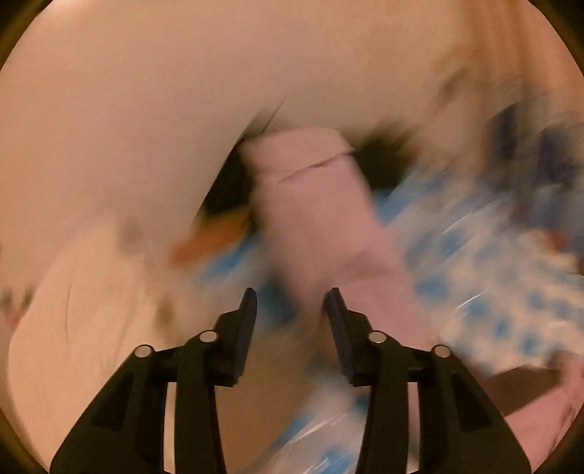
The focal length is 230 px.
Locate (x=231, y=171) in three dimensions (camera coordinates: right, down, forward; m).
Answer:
(-0.087, -0.102, 0.322)

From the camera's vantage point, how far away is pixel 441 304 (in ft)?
1.045

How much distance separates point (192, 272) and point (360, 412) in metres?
0.283

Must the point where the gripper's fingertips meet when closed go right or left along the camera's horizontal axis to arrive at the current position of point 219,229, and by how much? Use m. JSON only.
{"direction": "left", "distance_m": 0.097}

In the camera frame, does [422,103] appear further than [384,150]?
Yes

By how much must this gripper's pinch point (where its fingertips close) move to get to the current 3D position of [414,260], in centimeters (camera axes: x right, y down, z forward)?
(18.8, -0.3, 17.1)

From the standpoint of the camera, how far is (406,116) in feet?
2.156

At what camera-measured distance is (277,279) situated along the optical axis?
266 millimetres

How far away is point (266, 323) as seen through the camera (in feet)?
0.807

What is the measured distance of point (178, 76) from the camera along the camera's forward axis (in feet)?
0.670

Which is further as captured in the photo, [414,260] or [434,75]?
[434,75]

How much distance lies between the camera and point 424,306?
0.322 meters

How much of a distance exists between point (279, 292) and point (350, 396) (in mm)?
158

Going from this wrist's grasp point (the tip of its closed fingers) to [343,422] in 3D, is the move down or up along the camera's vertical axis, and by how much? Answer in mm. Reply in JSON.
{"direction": "down", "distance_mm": 183}

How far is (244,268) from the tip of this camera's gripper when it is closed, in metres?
0.145

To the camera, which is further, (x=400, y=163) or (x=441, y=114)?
(x=441, y=114)

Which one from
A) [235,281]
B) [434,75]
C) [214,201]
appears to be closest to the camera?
[235,281]

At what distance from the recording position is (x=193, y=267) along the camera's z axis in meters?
0.276

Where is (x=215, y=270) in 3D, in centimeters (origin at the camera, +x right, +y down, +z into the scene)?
(-9.2, 3.8, 26.8)

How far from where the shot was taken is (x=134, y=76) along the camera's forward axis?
166mm

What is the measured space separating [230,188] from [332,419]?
33.8 centimetres

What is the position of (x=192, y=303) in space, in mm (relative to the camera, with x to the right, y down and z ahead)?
(-115, 75, 244)

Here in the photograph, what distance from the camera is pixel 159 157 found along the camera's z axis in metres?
0.256

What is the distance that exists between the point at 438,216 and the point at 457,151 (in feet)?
1.504

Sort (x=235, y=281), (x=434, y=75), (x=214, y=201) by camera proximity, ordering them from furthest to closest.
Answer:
(x=434, y=75), (x=214, y=201), (x=235, y=281)

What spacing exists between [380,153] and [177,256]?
39.1cm

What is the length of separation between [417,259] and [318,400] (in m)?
0.241
